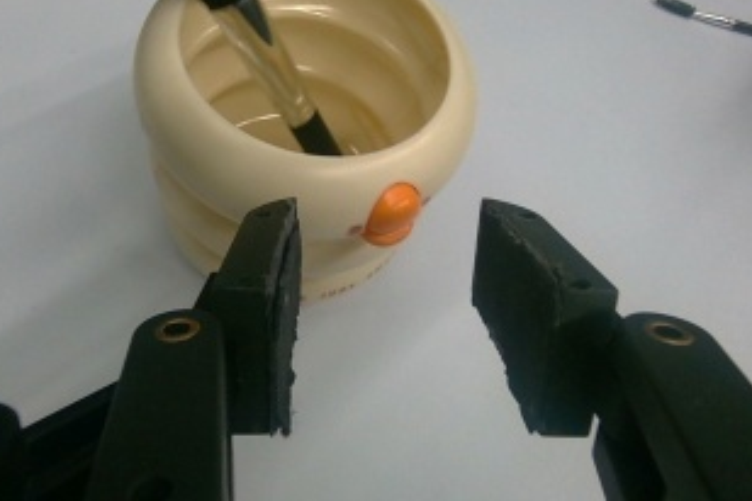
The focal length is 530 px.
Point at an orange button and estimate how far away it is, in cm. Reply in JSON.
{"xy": [393, 212], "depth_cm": 13.9}
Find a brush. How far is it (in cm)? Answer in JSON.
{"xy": [247, 27], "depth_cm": 15.6}
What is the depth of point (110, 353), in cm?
19.4
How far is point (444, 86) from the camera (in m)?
0.157
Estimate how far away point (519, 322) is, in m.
0.083
